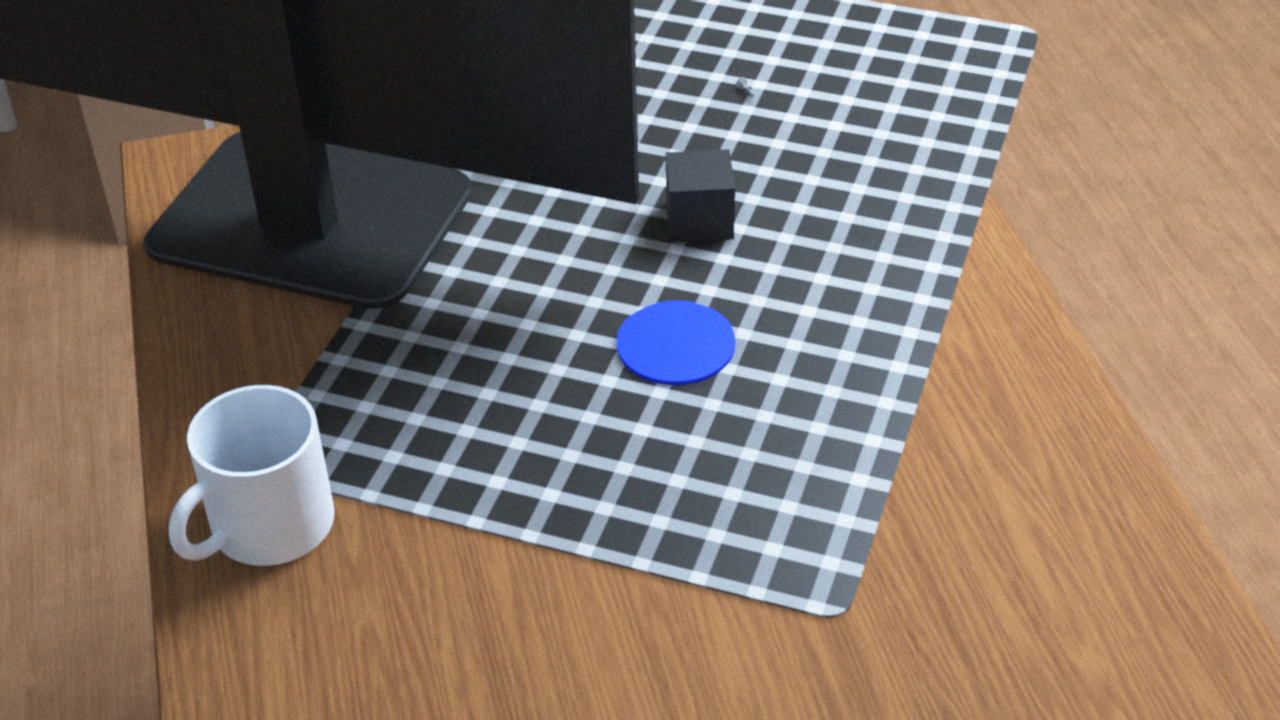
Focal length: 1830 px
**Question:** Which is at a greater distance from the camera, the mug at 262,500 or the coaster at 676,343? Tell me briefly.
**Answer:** The coaster is farther.

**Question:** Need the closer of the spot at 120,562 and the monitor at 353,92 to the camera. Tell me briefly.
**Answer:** The nearer one is the monitor at 353,92.

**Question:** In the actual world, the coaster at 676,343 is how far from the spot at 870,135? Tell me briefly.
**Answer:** Just about 0.30 m.

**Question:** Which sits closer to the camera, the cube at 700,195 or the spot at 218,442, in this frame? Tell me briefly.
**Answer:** The spot at 218,442 is closer.

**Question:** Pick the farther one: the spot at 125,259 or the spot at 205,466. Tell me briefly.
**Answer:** The farther one is the spot at 125,259.

